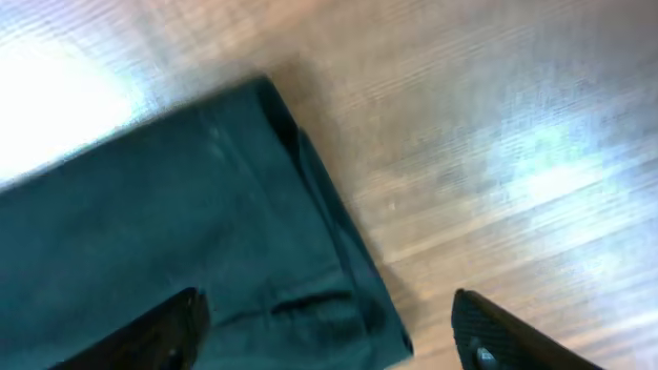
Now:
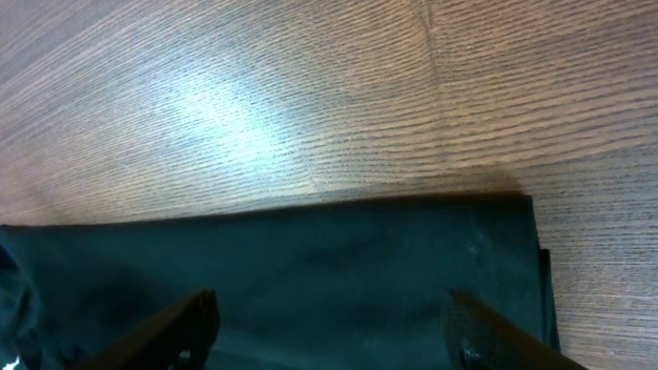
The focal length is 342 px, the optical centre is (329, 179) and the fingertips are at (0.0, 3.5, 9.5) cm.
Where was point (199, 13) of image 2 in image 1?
out of view
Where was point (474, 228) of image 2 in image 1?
[207, 126]
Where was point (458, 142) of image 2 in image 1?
[170, 31]
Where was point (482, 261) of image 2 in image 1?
[233, 159]
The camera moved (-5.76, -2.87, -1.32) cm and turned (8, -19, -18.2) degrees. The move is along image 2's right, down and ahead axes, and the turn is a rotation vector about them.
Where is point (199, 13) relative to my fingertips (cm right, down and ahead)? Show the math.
In image 1: out of view, so can't triangulate
Depth by eye ≈ 20.4 cm
Right of the camera ≈ -7.9 cm
Down from the camera ≈ -10.0 cm
Offset = (right, down, depth) - fingertips = (-7.9, -10.0, 20.4) - (0.0, 3.5, 9.5) = (-7.9, -13.5, 10.9) cm
Would the fingertips close on that exact spot? no
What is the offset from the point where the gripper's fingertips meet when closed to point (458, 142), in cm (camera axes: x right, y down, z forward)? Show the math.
In image 1: (170, 31)
Lens distortion: small
With the camera's turn undone = (170, 31) rotated by (-8, 19, 18.2) degrees = (336, 72)
Disparity in x = 336 - 458 = -122 px
Pixels from centre = 336 - 329 = 7 px
Depth = (focal length * move right - pixels from centre * move ahead) / disparity = (342 * (-5.76) - 7 * (-1.32)) / (-122) = (-1969.92 - (-9.24)) / (-122) = -1960.68 / (-122) = 16.1 cm
Right of the camera = (x - centre x) * depth / focal length = (458 - 329) * 16.1 / 342 = 6.1 cm
Down from the camera = (y - centre y) * depth / focal length = (142 - 179) * 16.1 / 342 = -1.7 cm
Offset = (right, down, depth) - fingertips = (6.1, -1.7, 16.1) - (0.0, 3.5, 9.5) = (6.1, -5.2, 6.6) cm
Would the fingertips close on that exact spot? no
